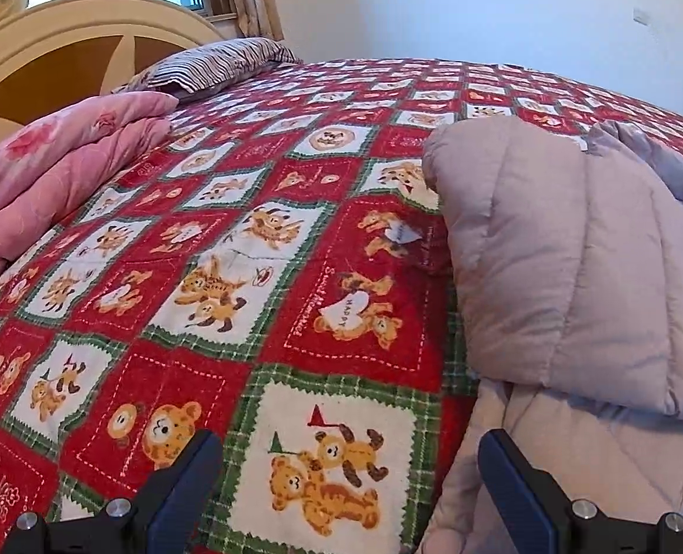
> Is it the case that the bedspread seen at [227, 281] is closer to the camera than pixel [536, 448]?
no
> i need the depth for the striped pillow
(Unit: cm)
92.7 centimeters
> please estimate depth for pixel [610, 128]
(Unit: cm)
25.4 centimeters
